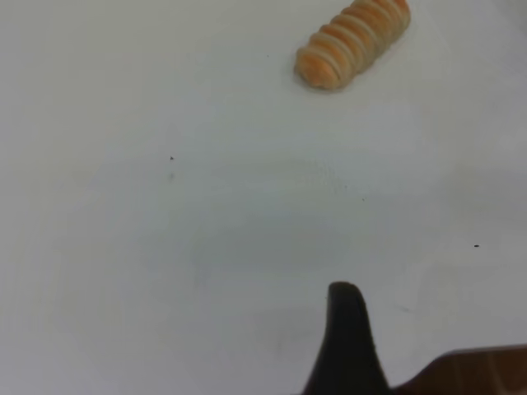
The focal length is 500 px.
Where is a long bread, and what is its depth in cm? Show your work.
Pixel: (354, 42)
Endpoints: (334, 17), (373, 61)
Size in pixels = √((373 − 334)² + (61 − 17)²) = 59 px
Physical size ≈ 6.3 cm
Distance from the camera = focal length × physical size / size in pixels = 500 × 6.3 / 59 = 53.4 cm
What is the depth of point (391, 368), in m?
0.403
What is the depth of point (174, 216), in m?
0.469
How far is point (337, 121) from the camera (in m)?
0.516
